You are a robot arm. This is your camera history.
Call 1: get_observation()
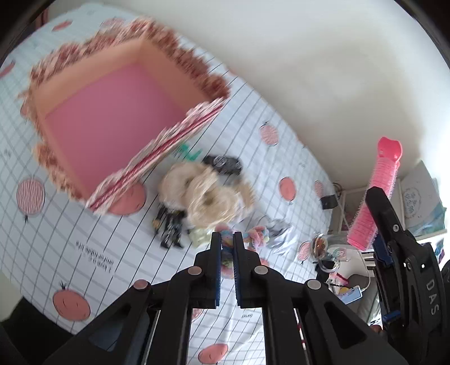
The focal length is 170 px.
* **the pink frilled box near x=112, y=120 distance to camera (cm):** 22.1
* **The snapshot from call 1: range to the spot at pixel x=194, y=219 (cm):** 21.0
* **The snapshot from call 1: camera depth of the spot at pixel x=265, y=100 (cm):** 49.3
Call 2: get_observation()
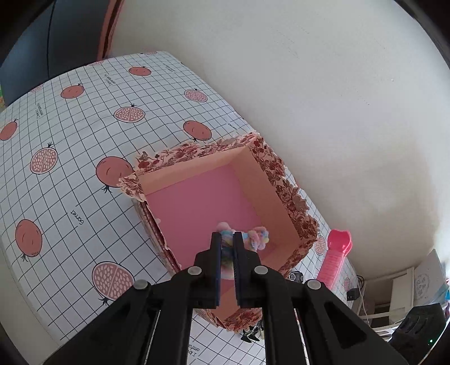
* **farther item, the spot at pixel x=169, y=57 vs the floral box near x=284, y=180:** spot at pixel x=169, y=57
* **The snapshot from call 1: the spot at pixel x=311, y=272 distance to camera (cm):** 43.0
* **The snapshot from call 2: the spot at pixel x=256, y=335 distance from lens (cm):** 25.5
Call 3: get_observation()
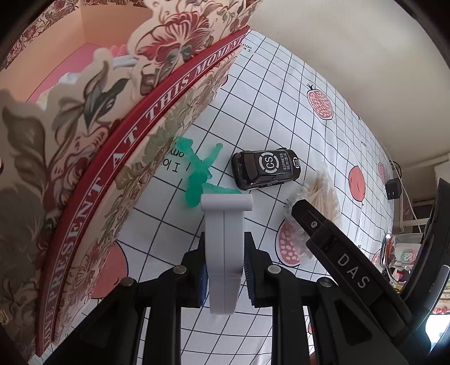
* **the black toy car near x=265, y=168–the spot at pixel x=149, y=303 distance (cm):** 11.8
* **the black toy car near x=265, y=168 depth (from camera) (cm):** 13.0
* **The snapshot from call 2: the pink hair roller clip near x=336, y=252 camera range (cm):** 14.9
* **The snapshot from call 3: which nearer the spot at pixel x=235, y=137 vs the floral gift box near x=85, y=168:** floral gift box near x=85, y=168
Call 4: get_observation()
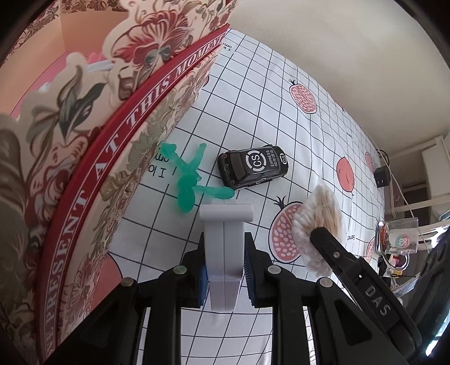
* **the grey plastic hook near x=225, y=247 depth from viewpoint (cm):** 8.2
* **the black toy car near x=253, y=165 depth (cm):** 13.0
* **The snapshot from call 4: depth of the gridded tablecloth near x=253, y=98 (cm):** 18.5
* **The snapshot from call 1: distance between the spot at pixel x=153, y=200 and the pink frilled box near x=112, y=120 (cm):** 15.4
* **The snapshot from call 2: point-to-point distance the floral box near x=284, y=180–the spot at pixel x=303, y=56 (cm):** 38.3
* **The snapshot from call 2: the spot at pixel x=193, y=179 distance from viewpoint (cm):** 33.1
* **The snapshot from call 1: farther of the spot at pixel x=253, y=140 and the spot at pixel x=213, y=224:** spot at pixel x=253, y=140
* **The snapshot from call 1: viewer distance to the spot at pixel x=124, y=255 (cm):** 21.0
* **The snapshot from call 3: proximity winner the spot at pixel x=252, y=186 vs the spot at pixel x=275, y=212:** spot at pixel x=252, y=186
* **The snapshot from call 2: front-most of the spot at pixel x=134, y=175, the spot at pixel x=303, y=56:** spot at pixel x=134, y=175
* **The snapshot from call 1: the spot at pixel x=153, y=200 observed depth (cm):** 24.8
